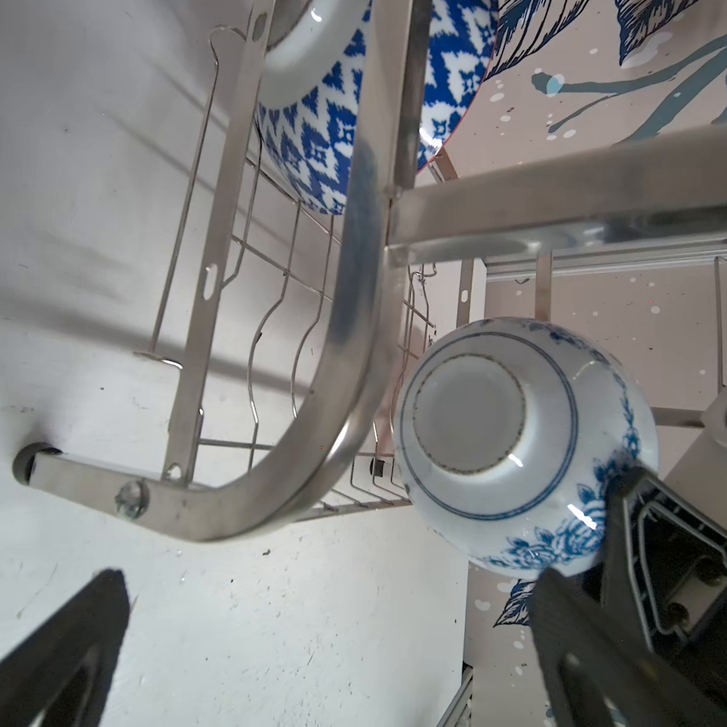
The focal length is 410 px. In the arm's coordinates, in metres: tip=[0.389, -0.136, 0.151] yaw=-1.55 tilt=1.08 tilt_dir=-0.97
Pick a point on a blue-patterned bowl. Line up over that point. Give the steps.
Blue-patterned bowl: at (526, 422)
Going straight down, the gripper lands at: (37, 494)
Error right in the picture ≈ 0.084 m
Error up in the picture ≈ 0.028 m
Picture right, in the arm's axes = (cos(yaw), sin(yaw)) = (cos(-1.55), sin(-1.55)) = (0.021, -1.000)
Picture up, in the arm's axes = (-sin(yaw), cos(yaw)) = (1.000, 0.021)
Move = error right · picture right + error up · picture up = 0.084 · (0.021, -1.000) + 0.028 · (1.000, 0.021) = (0.030, -0.083) m
Goal = tip + move = (0.389, -0.136) + (0.030, -0.083) = (0.419, -0.219) m
Distance to move = √(0.030² + (-0.083)²) = 0.088 m
Lined up before moving (within 0.02 m)? 0.088 ≥ 0.02, so no
